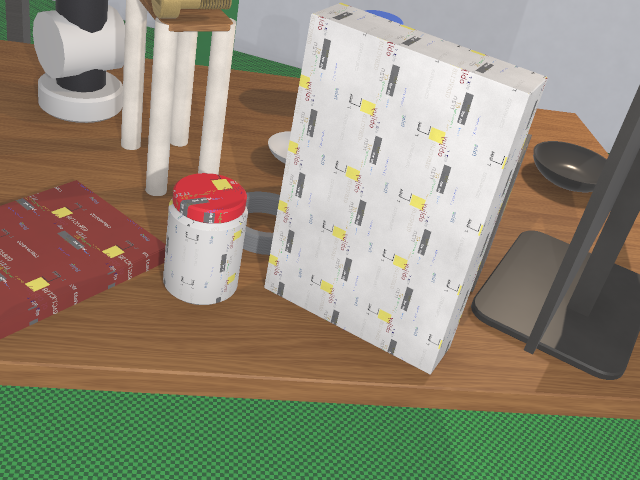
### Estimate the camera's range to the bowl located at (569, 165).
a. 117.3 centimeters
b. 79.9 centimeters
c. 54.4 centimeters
a

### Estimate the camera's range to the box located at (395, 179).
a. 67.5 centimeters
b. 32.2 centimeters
a

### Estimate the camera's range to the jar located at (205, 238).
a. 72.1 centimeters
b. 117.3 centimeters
a

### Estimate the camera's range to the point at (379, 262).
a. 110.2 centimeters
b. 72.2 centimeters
b

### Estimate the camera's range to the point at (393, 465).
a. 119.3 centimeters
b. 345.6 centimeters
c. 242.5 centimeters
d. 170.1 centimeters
d

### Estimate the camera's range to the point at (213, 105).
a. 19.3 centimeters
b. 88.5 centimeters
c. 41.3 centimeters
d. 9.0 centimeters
b

